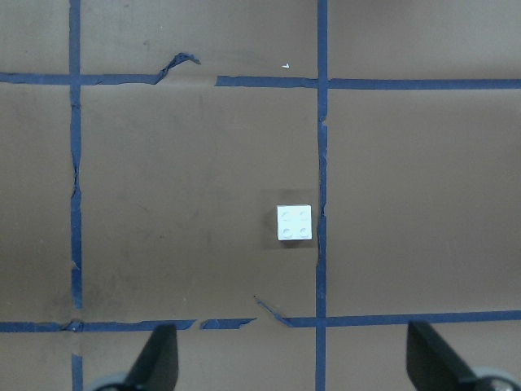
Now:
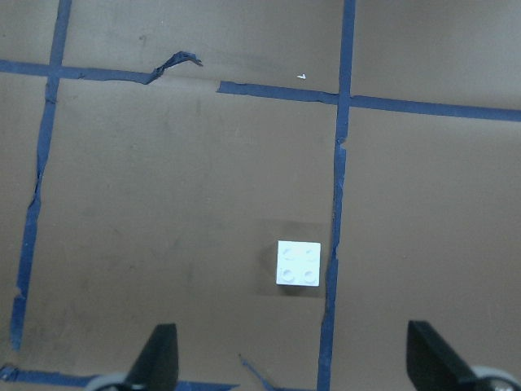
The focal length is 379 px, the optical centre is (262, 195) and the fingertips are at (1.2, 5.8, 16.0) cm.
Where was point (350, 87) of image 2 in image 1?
[327, 72]
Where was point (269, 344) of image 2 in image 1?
[276, 286]
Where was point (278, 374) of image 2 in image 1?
[285, 307]
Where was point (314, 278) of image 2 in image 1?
[308, 233]
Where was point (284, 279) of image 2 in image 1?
[284, 236]
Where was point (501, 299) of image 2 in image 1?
[458, 237]
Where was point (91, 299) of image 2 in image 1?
[133, 264]
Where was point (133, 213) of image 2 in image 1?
[157, 194]
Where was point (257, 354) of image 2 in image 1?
[268, 294]
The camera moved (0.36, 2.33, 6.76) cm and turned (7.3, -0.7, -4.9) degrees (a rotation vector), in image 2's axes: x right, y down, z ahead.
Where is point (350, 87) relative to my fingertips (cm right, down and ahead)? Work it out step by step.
In image 1: (327, 72)
Lens distortion: small
Corrected for the turn = (327, 72) rotated by (-7.3, 0.7, 4.9) degrees = (338, 129)
Parallax in y = 129 - 87 = 42 px
Pixels from centre = 129 - 195 = -66 px
Depth = (focal length * move down - pixels from centre * move ahead) / parallax = (379 * 2.33 - (-66) * 6.76) / 42 = (883.07 - (-446.16)) / 42 = 1329.23 / 42 = 31.6 cm
Right of the camera = (x - centre x) * depth / focal length = (350 - 262) * 31.6 / 379 = 7.3 cm
Down from the camera = (y - centre y) * depth / focal length = (87 - 195) * 31.6 / 379 = -9.0 cm
Offset = (right, down, depth) - fingertips = (7.3, -9.0, 31.6) - (1.2, 5.8, 16.0) = (6.1, -14.8, 15.6) cm
Between the fingers? no
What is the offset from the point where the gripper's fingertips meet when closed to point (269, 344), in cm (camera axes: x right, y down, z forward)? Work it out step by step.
In image 1: (276, 286)
Lens distortion: small
Corrected for the turn = (276, 286) rotated by (-7.3, 0.7, 4.9) degrees = (271, 340)
Parallax in y = 340 - 344 = -4 px, too small to triangulate
Depth: about 29.4 cm
Right of the camera = (x - centre x) * depth / focal length = (269 - 262) * 29.4 / 379 = 0.5 cm
Down from the camera = (y - centre y) * depth / focal length = (344 - 195) * 29.4 / 379 = 11.6 cm
Offset = (right, down, depth) - fingertips = (0.5, 11.6, 29.4) - (1.2, 5.8, 16.0) = (-0.7, 5.8, 13.4) cm
Between the fingers? no
